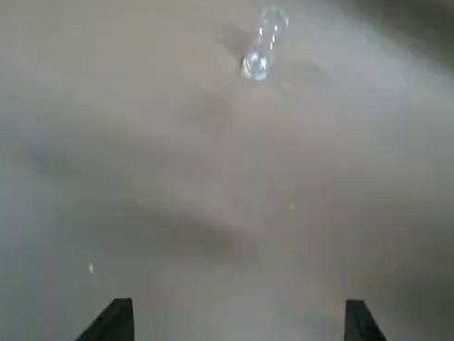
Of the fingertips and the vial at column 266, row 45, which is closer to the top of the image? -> the vial at column 266, row 45
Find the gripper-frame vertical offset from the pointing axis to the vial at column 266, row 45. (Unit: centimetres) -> up: 16.9 centimeters
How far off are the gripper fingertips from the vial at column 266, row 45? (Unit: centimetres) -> about 29.0 centimeters
